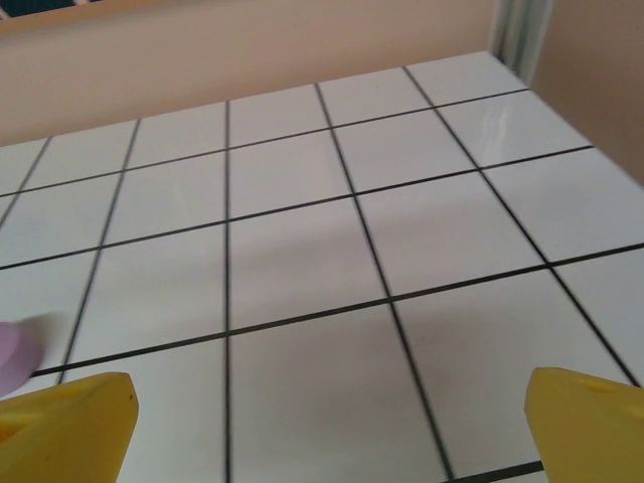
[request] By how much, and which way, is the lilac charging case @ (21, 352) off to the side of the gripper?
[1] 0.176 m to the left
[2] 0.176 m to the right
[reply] [1]
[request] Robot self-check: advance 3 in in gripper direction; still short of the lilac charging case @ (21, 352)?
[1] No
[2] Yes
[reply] [2]
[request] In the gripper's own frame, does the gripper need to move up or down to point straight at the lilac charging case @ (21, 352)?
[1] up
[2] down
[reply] [2]
